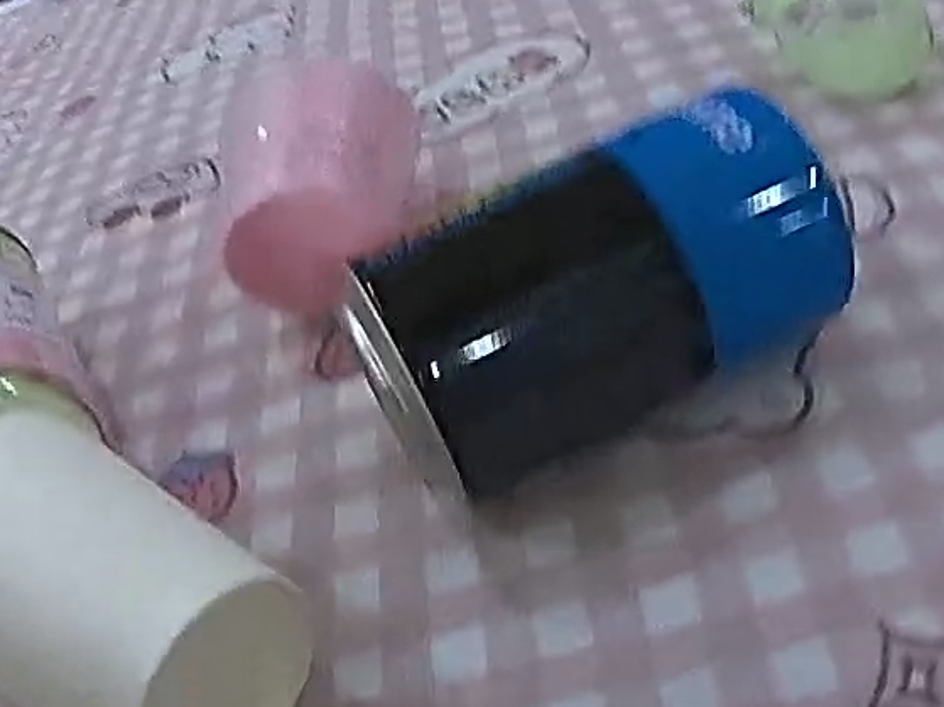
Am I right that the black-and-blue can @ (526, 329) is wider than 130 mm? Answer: no
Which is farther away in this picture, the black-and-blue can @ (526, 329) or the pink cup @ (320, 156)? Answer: the pink cup
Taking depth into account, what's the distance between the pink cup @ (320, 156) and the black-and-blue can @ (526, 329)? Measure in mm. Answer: approximately 120 mm
